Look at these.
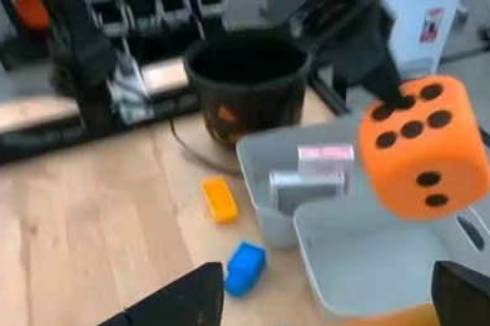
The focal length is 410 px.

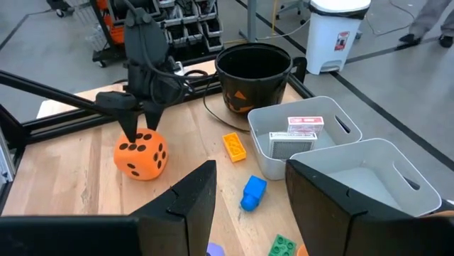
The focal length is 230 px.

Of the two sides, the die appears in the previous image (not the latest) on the right.
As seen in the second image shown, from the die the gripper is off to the right.
